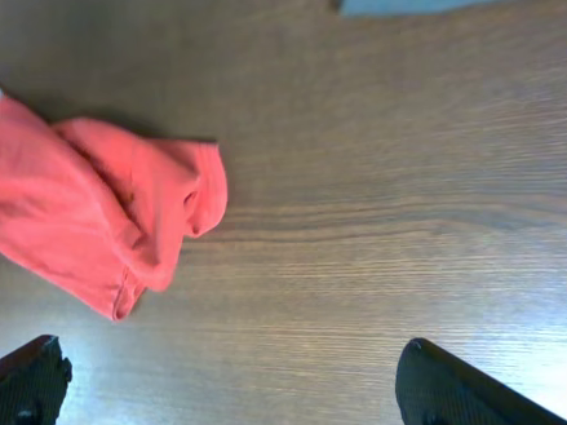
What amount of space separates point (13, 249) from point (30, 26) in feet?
0.729

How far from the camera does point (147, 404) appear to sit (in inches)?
14.42

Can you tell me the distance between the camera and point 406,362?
0.097m

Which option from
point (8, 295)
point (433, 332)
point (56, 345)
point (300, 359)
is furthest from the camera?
point (8, 295)

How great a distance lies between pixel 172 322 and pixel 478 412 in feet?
1.051

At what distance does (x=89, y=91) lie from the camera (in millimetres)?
370

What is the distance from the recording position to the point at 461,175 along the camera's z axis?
0.996 ft

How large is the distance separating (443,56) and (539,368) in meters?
0.219

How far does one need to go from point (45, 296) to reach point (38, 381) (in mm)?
367

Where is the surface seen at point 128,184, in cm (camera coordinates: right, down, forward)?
(-13.0, -2.4, 33.7)

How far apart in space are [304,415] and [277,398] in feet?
0.079

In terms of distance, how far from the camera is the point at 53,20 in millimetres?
377

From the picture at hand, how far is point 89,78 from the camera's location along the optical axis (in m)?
0.369

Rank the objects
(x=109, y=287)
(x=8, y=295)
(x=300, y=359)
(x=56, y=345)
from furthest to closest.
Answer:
(x=8, y=295) > (x=109, y=287) > (x=300, y=359) > (x=56, y=345)

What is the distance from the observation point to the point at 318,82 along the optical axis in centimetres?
32.3

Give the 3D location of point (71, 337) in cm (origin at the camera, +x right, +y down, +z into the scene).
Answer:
(-20.5, 12.1, 38.3)

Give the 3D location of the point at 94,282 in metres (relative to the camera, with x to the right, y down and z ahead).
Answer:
(-0.171, 0.063, 0.363)

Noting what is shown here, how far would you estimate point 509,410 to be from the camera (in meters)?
0.067

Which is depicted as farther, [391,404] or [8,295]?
[8,295]

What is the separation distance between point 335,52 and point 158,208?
182 mm

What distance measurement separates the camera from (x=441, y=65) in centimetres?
30.4

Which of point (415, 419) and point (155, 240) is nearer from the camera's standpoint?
point (415, 419)

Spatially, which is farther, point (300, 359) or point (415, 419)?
point (300, 359)
